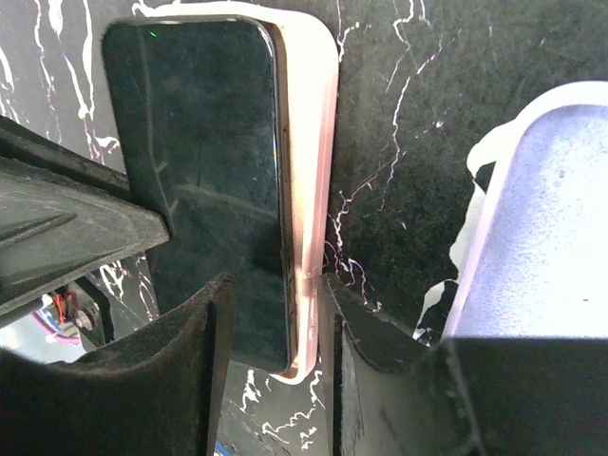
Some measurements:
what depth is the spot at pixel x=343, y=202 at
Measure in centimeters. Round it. 14 centimeters
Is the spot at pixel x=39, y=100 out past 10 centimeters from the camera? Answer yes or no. yes
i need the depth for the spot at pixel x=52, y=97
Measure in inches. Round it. 9 inches
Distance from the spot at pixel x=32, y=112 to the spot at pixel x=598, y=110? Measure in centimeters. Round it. 30 centimeters
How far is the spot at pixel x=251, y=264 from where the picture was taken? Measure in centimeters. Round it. 16 centimeters
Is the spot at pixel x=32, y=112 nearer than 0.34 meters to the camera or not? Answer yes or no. yes
